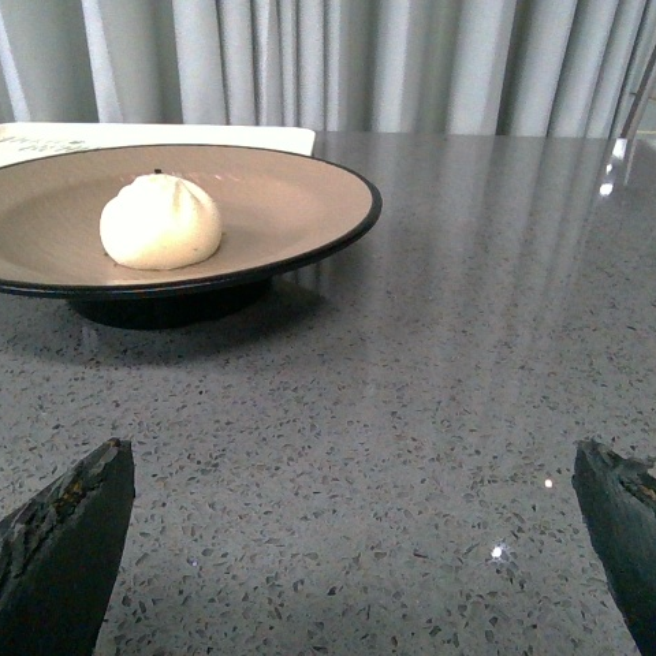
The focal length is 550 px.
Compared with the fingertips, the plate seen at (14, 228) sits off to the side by 15.4 centimeters left.
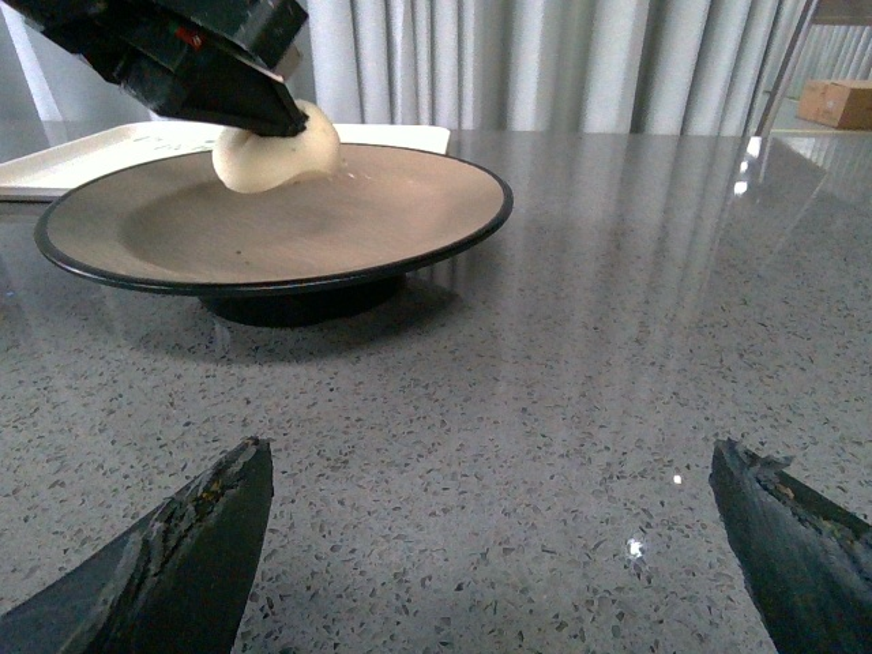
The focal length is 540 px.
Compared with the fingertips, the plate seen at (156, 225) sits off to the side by 15.5 centimeters left.
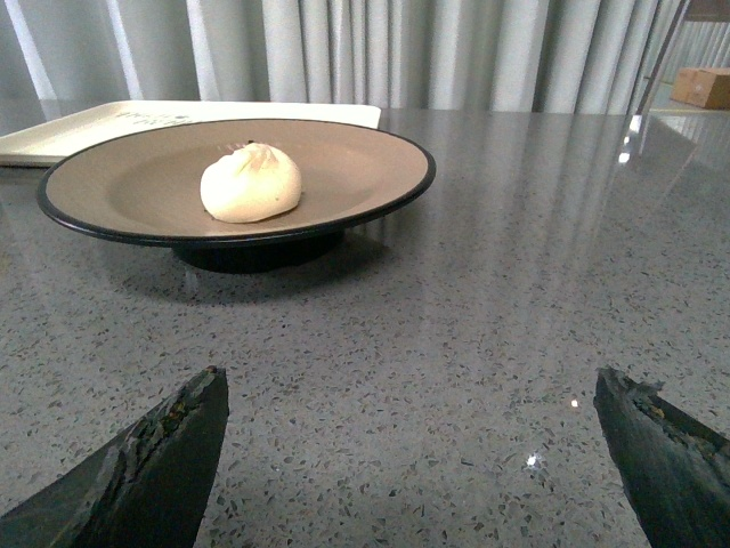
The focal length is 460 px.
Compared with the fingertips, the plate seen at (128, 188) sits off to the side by 15.5 centimeters left.
